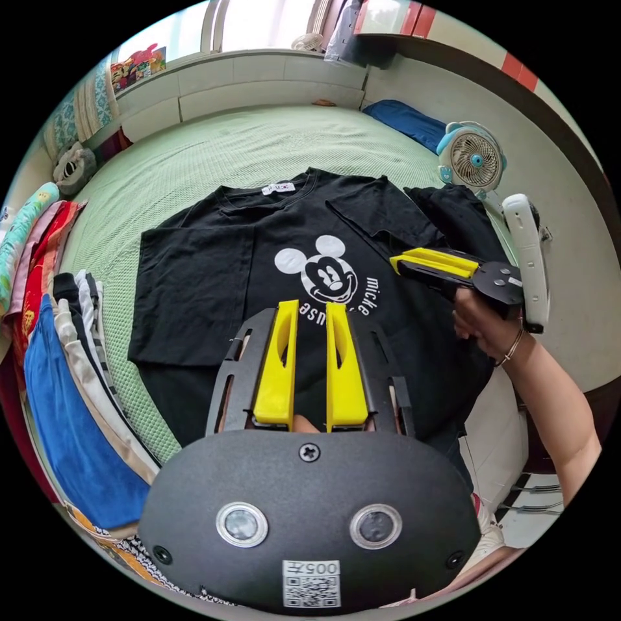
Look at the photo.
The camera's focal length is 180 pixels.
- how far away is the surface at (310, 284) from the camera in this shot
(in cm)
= 27.0
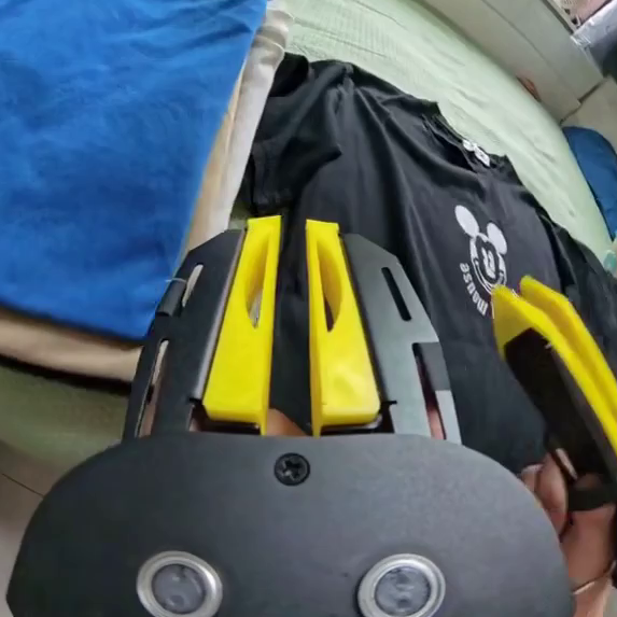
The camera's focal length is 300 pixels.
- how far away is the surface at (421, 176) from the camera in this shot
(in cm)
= 36.9
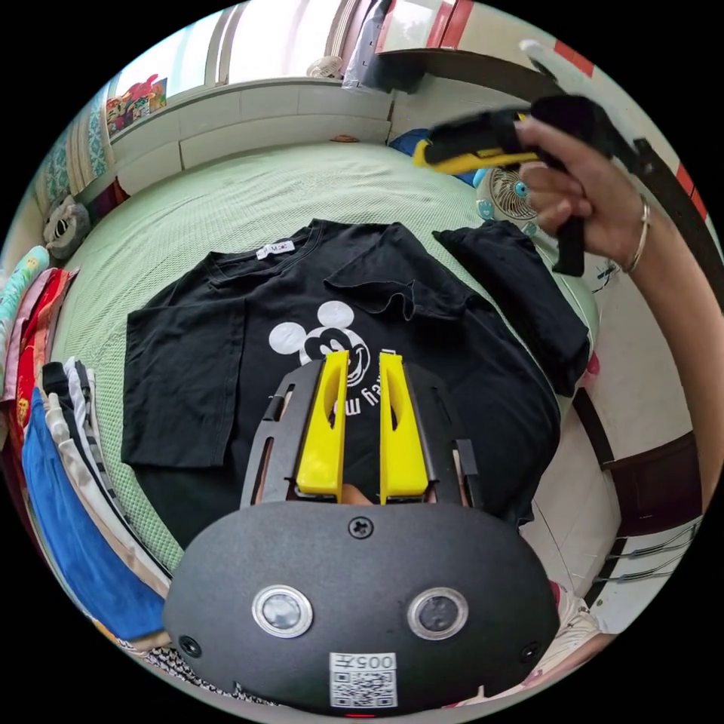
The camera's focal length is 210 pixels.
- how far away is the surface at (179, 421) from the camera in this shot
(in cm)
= 19.2
